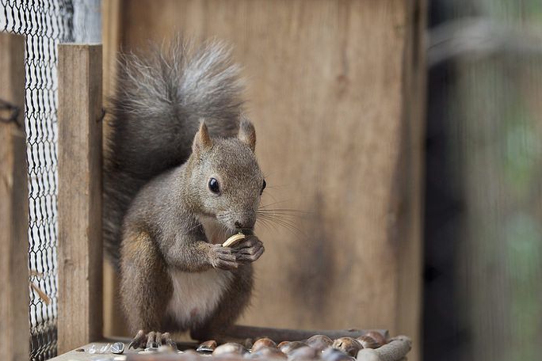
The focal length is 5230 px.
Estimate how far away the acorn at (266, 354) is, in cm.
297.0
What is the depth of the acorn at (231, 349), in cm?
299.9
